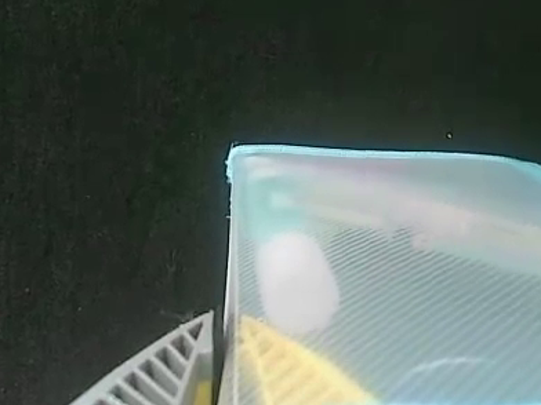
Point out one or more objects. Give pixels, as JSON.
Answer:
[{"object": "pouch", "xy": [451, 292]}]

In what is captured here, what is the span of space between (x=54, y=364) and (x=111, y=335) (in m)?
0.03

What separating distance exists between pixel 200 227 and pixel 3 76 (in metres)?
0.14

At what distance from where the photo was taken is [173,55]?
352 millimetres

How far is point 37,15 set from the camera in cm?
35.8

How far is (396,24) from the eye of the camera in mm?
348

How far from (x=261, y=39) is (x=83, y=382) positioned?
0.675 ft

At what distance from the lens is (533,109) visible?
0.34 meters

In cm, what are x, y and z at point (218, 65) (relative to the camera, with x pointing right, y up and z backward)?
(-2.8, 7.5, -35.0)

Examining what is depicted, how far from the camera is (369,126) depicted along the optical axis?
34.2 cm

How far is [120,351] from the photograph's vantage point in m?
0.32

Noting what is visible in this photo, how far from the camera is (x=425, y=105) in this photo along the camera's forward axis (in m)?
0.34

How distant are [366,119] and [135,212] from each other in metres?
0.13

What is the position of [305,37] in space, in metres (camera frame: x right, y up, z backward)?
(0.019, 0.090, -0.350)

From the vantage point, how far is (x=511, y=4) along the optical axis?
345mm
